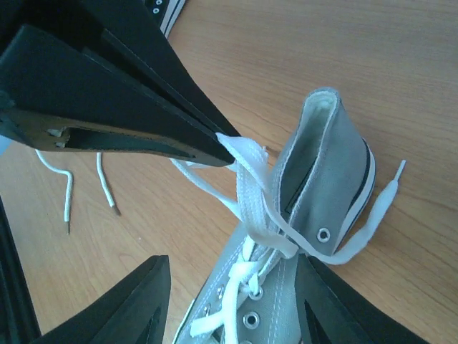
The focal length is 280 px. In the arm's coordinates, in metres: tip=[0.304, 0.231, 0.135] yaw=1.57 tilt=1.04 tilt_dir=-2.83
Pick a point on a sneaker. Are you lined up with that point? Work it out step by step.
Sneaker: at (318, 185)
Where the gripper would land if lowered straight down: (316, 301)
Gap right in the image: about 0.022 m
Gap up in the image: about 0.059 m
Image right, in the arm's axes = (cos(yaw), sin(yaw)) = (cos(1.57), sin(1.57)) = (0.001, 1.000)
Image up, in the arm's axes = (-sin(yaw), cos(yaw)) = (-1.000, 0.001)
Move = gap right * image right + gap up * image up = 0.022 * (0.001, 1.000) + 0.059 * (-1.000, 0.001) = (-0.059, 0.022) m
New position = tip + move = (0.304, 0.231) + (-0.059, 0.022) = (0.245, 0.253) m
Length of the move = sqrt((-0.059)^2 + 0.022^2) = 0.063 m
Lined up (within 0.02 m)? 0.063 >= 0.02, so no
